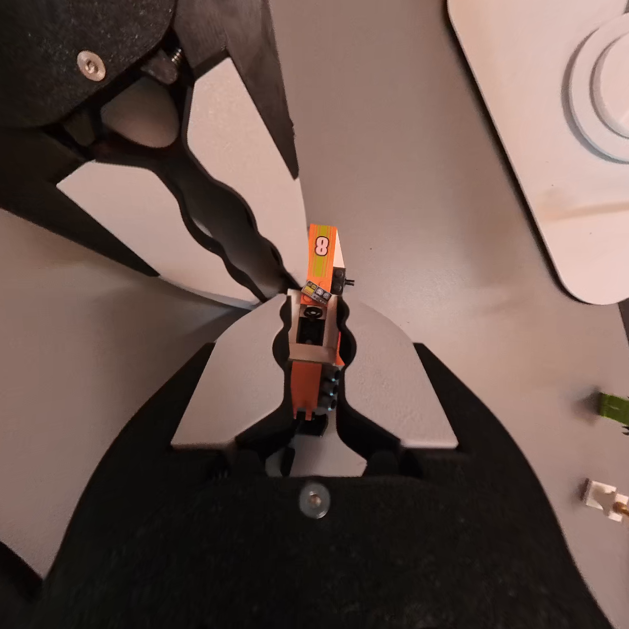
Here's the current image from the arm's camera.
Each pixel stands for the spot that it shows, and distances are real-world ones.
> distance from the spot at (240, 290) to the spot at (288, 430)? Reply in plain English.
Looks like 7cm.
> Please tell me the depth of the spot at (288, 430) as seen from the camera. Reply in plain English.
Roughly 8cm from the viewpoint.
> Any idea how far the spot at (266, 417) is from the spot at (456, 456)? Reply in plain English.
Roughly 5cm in a straight line.
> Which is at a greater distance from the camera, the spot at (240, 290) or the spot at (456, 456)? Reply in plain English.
The spot at (240, 290) is deeper.
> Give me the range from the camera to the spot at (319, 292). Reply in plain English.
Approximately 15cm.
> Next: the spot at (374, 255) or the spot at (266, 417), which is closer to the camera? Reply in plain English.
The spot at (266, 417) is closer to the camera.
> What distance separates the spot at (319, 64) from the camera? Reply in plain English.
Its depth is about 16cm.
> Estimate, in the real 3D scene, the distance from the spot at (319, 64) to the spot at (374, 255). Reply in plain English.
Looks like 12cm.
